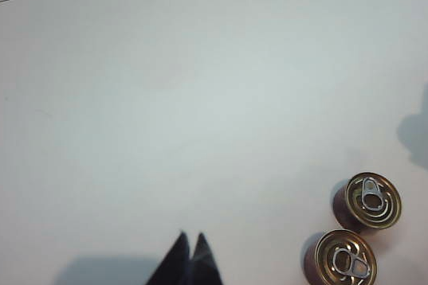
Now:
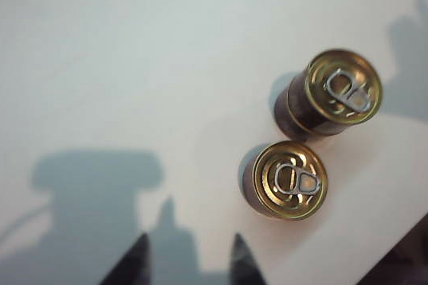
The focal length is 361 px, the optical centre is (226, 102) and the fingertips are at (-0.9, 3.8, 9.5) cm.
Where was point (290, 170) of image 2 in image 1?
[346, 254]
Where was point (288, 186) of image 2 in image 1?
[343, 267]
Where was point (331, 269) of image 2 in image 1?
out of view
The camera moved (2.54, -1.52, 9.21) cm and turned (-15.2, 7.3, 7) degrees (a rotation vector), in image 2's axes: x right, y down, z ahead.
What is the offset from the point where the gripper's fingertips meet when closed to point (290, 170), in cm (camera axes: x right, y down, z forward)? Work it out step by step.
Match in image 1: (346, 254)
Lens distortion: small
With the camera's turn undone = (346, 254) rotated by (15.2, -7.3, -7) degrees = (301, 136)
Disparity in y = 136 - 170 = -34 px
Pixels from centre = 136 - 102 = 34 px
Depth = (focal length * move down - pixels from centre * move ahead) / disparity = (361 * (-1.52) - 34 * 9.21) / (-34) = (-548.72 - 313.14) / (-34) = -861.86 / (-34) = 25.3 cm
Right of the camera = (x - centre x) * depth / focal length = (290 - 226) * 25.3 / 361 = 4.5 cm
Down from the camera = (y - centre y) * depth / focal length = (170 - 102) * 25.3 / 361 = 4.8 cm
Offset = (right, down, depth) - fingertips = (4.5, 4.8, 25.3) - (-0.9, 3.8, 9.5) = (5.4, 1.0, 15.8) cm
Between the fingers? no
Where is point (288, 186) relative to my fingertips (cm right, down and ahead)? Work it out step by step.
Match in image 1: (343, 267)
Lens distortion: small
With the camera's turn undone = (343, 267) rotated by (15.2, -7.3, -7) degrees = (299, 147)
Disparity in y = 147 - 186 = -39 px
Pixels from centre = 147 - 102 = 45 px
Depth = (focal length * move down - pixels from centre * move ahead) / disparity = (361 * (-1.52) - 45 * 9.21) / (-39) = (-548.72 - 414.45) / (-39) = -963.17 / (-39) = 24.7 cm
Right of the camera = (x - centre x) * depth / focal length = (288 - 226) * 24.7 / 361 = 4.2 cm
Down from the camera = (y - centre y) * depth / focal length = (186 - 102) * 24.7 / 361 = 5.7 cm
Offset = (right, down, depth) - fingertips = (4.2, 5.7, 24.7) - (-0.9, 3.8, 9.5) = (5.1, 1.9, 15.2) cm
Between the fingers? no
